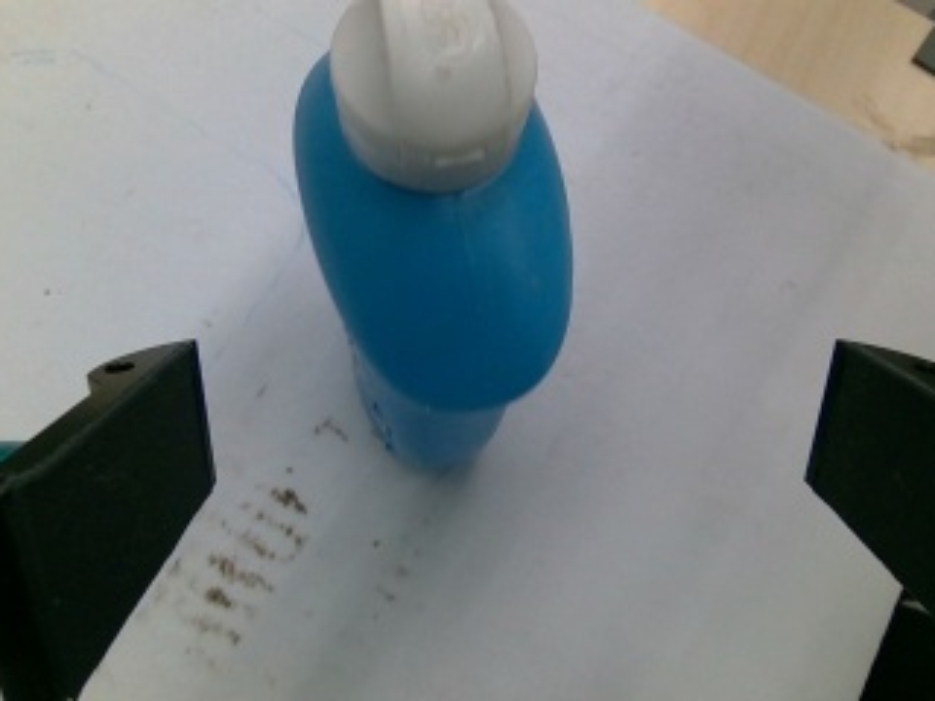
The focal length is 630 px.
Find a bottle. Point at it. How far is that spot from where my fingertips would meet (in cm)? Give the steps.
Where the fingertips would meet: pixel (510, 386), depth ~ 11.2 cm
Bottle: pixel (425, 153), depth ~ 9.7 cm
Ahead = object depth - fingertip depth = 9.7 - 11.2 = -1.5 cm
Right of the fingertips ~ -1.5 cm
Down from the fingertips ~ -3.7 cm
Straight-line distance = sqrt(ahead**2 + right**2 + down**2) = sqrt((-1.5)**2 + (-1.5)**2 + (-3.7)**2) = 4.3 cm
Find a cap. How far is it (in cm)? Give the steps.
Pixel: (433, 56)
Edges: (337, 96), (533, 96)
Size in pixels = 533 - 337 = 196 px
Real size ~ 3.0 cm
Depth = focal length * real size / size in pixels = 630 * 3.0 / 196 = 9.6 cm
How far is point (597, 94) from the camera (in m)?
0.326
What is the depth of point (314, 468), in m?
0.264
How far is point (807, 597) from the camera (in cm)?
26.5
